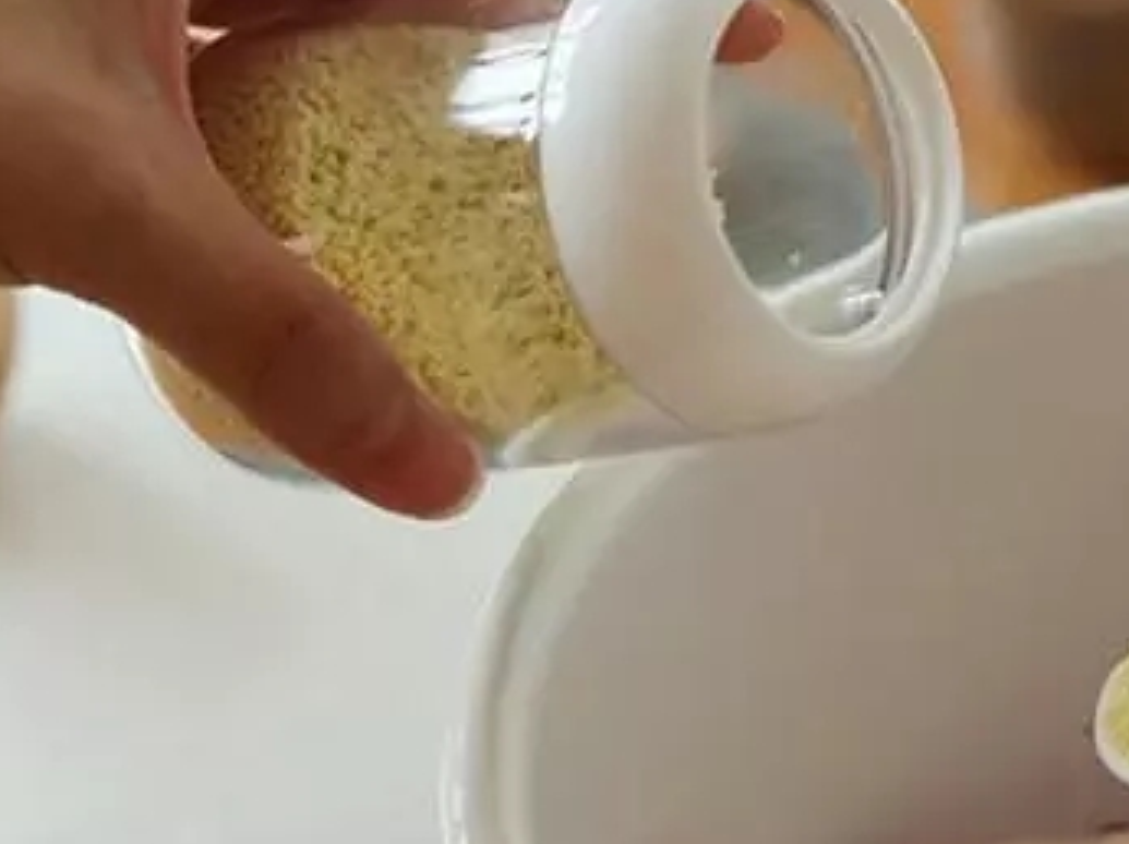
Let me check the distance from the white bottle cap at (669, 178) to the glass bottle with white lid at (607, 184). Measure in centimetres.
about 0.7 centimeters
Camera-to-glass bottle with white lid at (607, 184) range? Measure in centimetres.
about 72.4 centimeters
